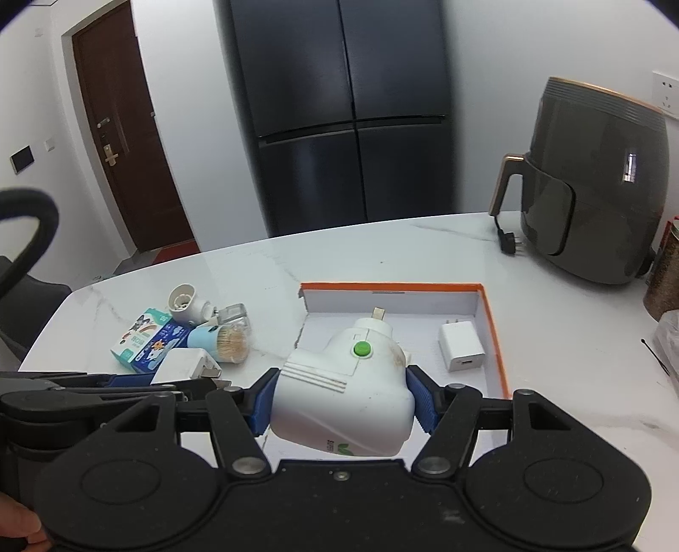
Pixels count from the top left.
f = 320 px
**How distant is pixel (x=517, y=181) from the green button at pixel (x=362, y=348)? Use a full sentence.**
The green button at pixel (x=362, y=348) and pixel (x=517, y=181) are 102.4 cm apart.

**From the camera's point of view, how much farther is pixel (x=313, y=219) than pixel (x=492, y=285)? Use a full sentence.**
Seen from the camera, pixel (x=313, y=219) lies further off than pixel (x=492, y=285) by about 96.1 cm.

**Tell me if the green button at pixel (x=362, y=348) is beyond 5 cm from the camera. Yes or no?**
yes

